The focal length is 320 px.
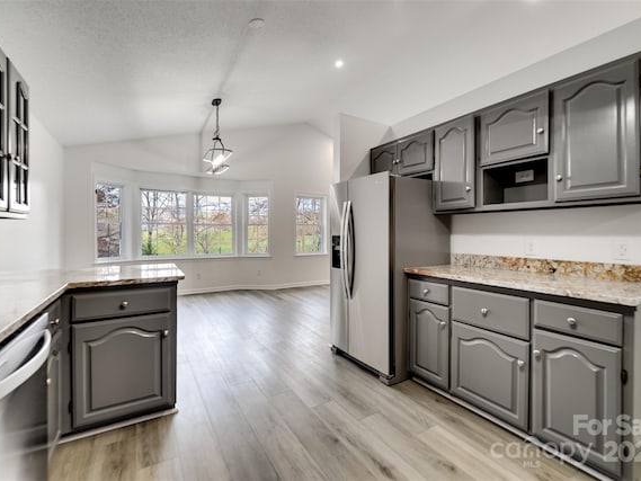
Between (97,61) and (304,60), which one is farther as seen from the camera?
(304,60)

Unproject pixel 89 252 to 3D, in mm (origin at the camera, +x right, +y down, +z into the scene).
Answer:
(-3717, 200, 5204)

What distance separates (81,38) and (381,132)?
2737 millimetres

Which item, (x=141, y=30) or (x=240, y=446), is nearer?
(x=240, y=446)

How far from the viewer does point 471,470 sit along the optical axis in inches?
64.1

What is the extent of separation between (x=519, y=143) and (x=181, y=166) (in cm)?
544

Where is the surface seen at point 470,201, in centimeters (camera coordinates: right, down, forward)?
(120, -32, 249)

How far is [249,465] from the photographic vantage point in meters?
1.70

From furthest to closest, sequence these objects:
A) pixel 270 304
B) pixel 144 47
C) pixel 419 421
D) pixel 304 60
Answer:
pixel 270 304 → pixel 304 60 → pixel 144 47 → pixel 419 421

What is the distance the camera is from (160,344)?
209cm

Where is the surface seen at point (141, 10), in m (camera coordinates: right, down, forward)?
(-1.16, -1.50, 2.09)

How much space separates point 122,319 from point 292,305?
352cm

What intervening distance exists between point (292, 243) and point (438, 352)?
4.97 m

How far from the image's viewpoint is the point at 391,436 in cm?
192

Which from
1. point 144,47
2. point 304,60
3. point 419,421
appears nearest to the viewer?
point 419,421

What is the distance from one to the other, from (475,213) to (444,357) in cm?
121

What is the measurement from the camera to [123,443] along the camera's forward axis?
6.17 ft

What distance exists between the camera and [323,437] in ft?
6.32

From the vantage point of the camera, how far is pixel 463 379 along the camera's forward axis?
2.19 meters

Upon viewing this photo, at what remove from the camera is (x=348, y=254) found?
9.56 feet

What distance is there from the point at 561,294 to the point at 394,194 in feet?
4.33

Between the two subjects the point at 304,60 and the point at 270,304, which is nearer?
the point at 304,60

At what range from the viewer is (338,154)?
3392 mm
